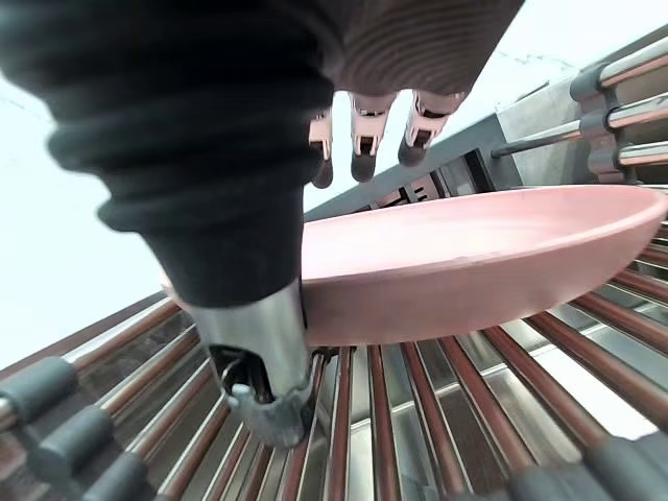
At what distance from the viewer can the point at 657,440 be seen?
0.162ft

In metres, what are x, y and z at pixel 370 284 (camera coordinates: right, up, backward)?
(0.010, -0.005, -0.071)

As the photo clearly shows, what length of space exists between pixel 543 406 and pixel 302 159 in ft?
0.317

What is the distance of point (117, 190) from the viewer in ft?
0.160

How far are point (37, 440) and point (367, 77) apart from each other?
104 millimetres

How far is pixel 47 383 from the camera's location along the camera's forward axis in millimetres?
67

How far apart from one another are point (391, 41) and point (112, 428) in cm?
10.1

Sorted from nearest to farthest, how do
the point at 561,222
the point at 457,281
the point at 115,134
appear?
the point at 115,134, the point at 457,281, the point at 561,222

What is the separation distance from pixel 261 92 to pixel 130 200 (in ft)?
0.085

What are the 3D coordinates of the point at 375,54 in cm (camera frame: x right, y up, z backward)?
(1.0, 4.4, -6.6)

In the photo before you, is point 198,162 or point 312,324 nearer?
point 198,162

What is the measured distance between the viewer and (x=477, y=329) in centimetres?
8.0

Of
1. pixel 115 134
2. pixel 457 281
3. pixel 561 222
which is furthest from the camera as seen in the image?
pixel 561 222

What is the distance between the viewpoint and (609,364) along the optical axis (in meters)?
0.077

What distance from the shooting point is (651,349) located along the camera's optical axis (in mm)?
87

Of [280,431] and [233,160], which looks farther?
[280,431]

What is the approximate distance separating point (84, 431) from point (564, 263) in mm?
113

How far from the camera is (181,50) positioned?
40mm

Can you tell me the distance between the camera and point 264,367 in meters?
0.066

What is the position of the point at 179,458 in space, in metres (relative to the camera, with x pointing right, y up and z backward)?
(-0.064, -0.085, -0.136)

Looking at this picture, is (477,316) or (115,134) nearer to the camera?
(115,134)

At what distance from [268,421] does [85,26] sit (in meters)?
0.074

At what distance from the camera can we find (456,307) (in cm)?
7.6
